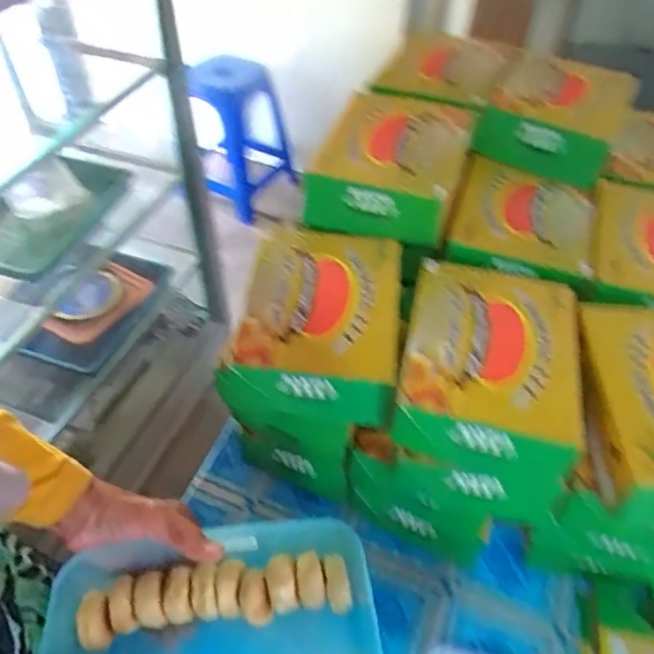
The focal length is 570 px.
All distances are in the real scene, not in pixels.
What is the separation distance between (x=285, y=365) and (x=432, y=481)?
146 millimetres

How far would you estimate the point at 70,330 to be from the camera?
3.644 feet

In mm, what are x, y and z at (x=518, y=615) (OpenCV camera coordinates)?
(168, 253, 495)

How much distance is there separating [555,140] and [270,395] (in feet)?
1.21

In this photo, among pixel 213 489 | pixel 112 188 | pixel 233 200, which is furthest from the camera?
pixel 233 200

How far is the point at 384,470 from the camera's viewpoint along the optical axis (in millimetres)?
474

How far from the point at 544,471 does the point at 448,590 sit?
17.9 centimetres

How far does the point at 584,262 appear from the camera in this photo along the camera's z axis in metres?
0.50

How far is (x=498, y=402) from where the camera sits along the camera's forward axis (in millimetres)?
395

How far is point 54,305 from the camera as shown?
1100 millimetres

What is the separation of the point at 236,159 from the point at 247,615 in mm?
1900

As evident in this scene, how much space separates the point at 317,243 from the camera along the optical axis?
1.659ft

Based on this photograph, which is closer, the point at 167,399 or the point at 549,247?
the point at 549,247

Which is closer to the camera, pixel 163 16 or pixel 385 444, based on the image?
pixel 385 444

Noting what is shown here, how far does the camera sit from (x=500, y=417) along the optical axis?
0.39m

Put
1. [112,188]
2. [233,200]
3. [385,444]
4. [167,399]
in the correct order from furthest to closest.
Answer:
[233,200] → [167,399] → [112,188] → [385,444]

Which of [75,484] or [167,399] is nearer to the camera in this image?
[75,484]

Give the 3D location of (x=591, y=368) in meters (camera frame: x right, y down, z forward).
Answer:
(0.198, 0.031, 0.424)

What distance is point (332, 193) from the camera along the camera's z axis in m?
0.50

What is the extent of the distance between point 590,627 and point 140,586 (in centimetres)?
37.9

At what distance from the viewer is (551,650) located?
0.48 m

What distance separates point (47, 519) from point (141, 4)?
2.855 feet

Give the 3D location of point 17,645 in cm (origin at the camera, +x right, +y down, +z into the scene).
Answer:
(-21.3, 21.9, 38.9)
